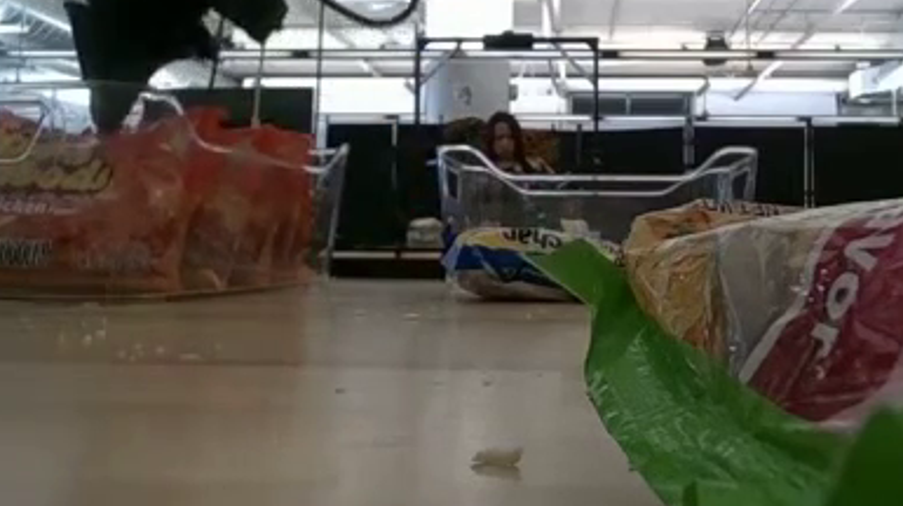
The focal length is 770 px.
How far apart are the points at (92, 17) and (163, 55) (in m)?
0.048
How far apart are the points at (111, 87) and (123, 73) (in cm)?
1.2
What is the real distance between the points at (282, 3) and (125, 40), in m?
0.096
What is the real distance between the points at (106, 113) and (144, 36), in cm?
5.4
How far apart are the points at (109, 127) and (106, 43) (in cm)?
5.2
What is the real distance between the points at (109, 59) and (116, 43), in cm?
1.1
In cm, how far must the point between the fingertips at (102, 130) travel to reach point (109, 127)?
0.7
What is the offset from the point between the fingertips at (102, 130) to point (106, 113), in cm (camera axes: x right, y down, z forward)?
0.7, -1.0, -0.7
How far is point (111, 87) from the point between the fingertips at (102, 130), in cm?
2.9
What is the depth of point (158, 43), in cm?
47.8
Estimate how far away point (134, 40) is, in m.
0.469
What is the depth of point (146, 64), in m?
0.498
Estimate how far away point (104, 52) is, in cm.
47.2
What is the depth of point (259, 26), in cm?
49.3
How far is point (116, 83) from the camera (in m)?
0.473
